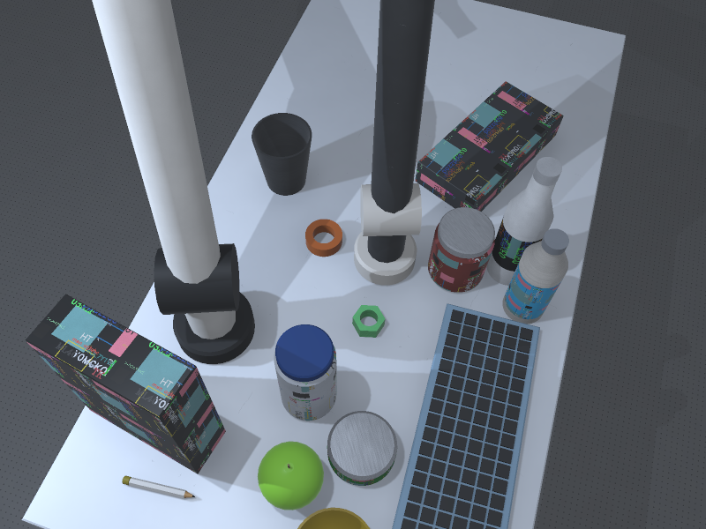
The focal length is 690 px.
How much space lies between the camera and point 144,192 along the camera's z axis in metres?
2.006

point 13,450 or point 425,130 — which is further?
point 13,450

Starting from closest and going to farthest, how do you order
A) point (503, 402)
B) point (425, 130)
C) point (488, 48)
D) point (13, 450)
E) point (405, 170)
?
point (405, 170), point (503, 402), point (425, 130), point (488, 48), point (13, 450)

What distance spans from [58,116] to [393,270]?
1610 mm

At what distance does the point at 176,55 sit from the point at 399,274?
46.4 centimetres

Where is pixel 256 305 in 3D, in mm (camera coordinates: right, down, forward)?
(-135, 57, 962)

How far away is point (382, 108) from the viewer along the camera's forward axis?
0.743 metres

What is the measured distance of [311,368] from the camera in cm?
76.0

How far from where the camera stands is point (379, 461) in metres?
0.819

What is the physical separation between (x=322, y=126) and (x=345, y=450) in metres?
0.548

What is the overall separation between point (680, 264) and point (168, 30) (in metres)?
1.723

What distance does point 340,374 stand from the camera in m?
0.912

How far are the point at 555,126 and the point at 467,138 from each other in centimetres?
15.0

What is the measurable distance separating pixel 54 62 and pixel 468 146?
175.0 centimetres

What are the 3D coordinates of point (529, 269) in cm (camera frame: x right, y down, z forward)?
(22.0, 0.6, 85.6)

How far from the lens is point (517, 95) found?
3.649 ft

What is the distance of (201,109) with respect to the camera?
2177 mm

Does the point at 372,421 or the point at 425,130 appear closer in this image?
the point at 372,421

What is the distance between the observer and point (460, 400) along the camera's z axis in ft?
2.894

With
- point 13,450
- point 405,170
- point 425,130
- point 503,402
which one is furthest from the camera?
point 13,450

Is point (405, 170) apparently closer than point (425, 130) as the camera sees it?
Yes

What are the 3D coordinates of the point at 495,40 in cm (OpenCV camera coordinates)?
(25.8, -40.7, 124.9)

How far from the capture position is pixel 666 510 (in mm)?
1575
